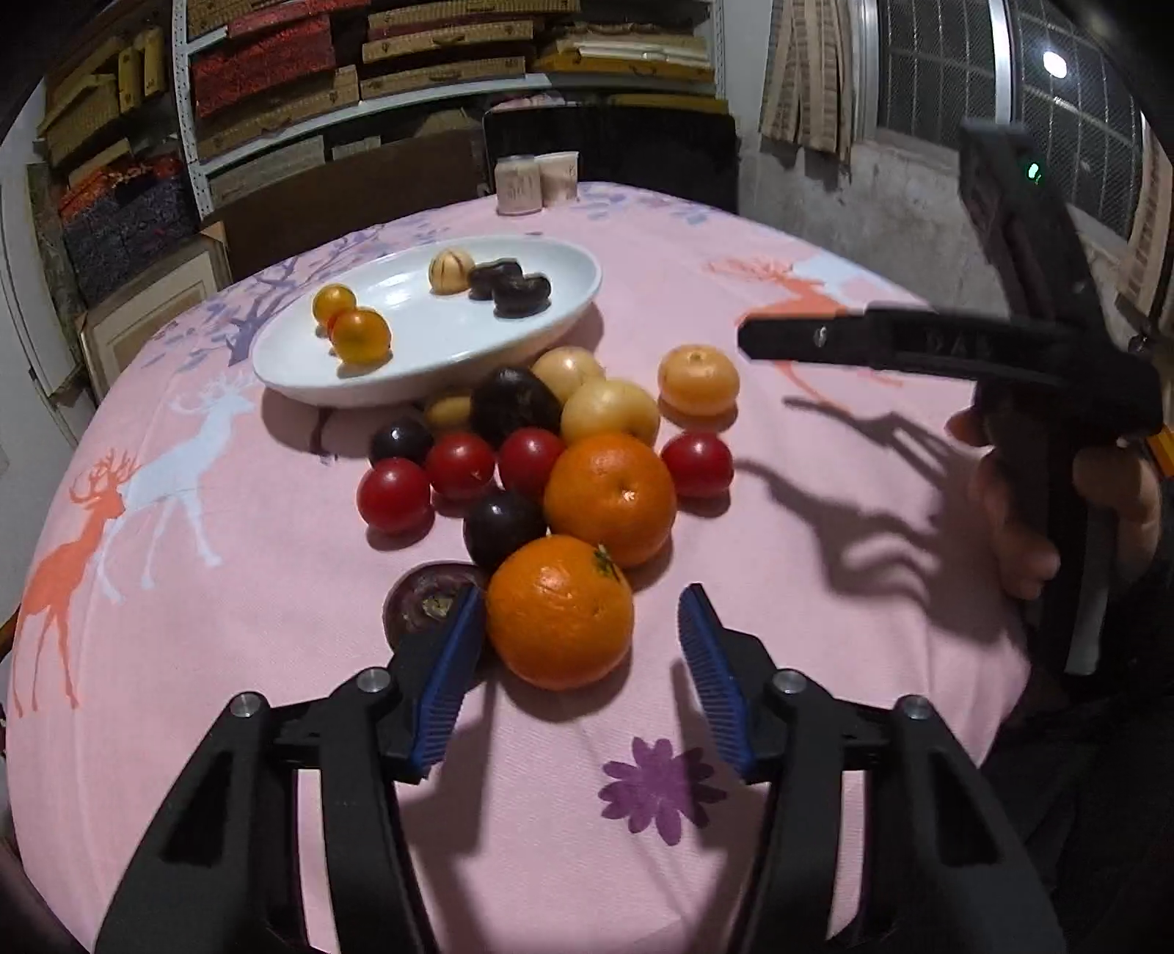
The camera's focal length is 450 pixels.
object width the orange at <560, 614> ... 41 mm
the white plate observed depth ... 282 mm
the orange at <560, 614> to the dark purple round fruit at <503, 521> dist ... 49 mm
